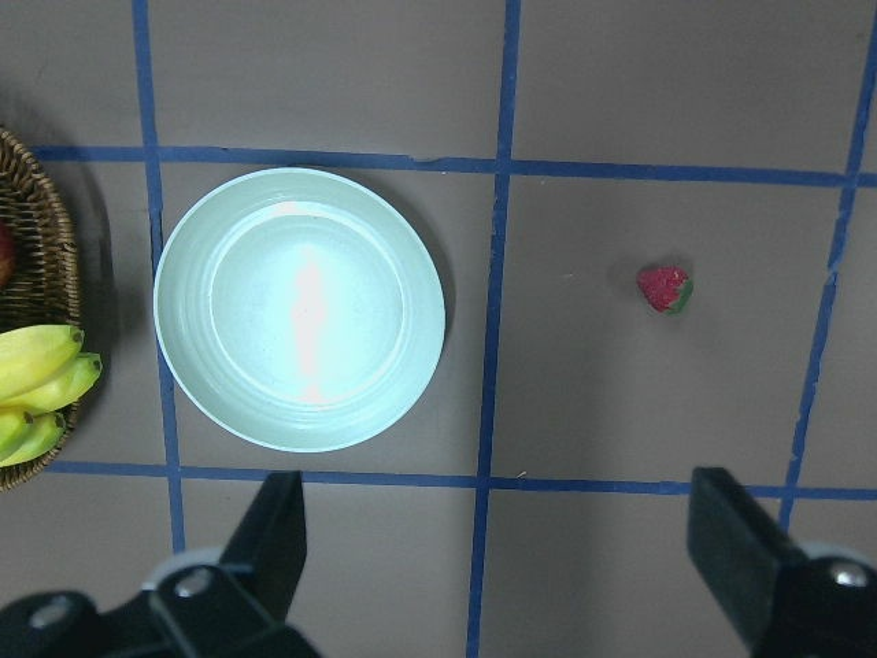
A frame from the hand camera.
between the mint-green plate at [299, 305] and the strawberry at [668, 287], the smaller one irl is the strawberry.
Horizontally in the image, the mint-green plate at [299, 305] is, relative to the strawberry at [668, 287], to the left.
